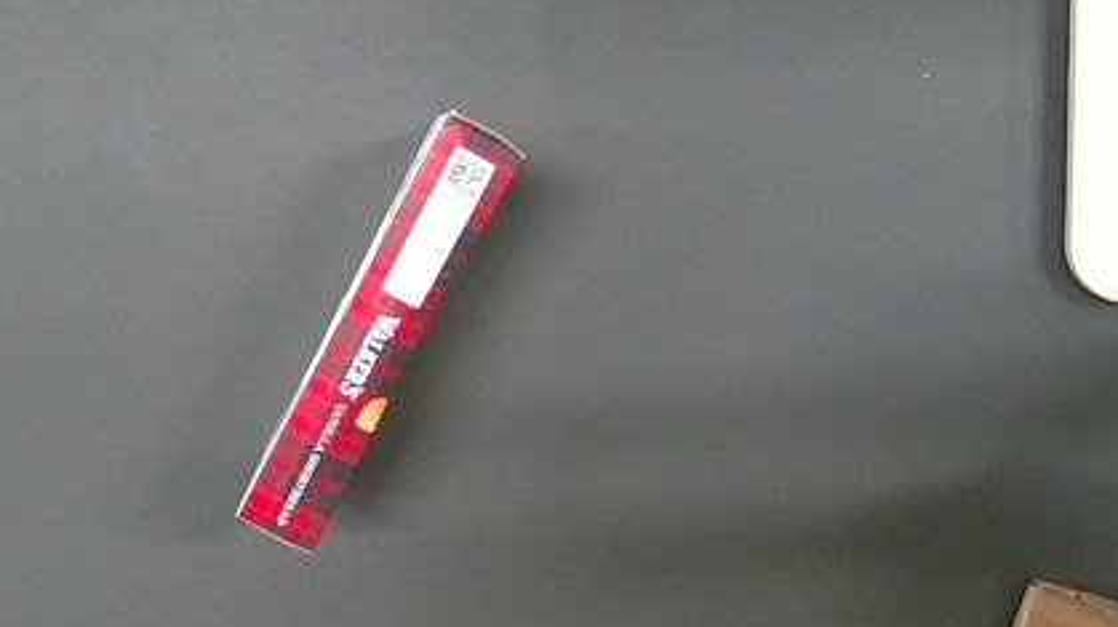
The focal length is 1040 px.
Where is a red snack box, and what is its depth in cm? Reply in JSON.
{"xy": [454, 185], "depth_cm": 45.6}
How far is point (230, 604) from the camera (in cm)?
57.4
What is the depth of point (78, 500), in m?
0.563
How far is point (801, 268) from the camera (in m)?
0.548
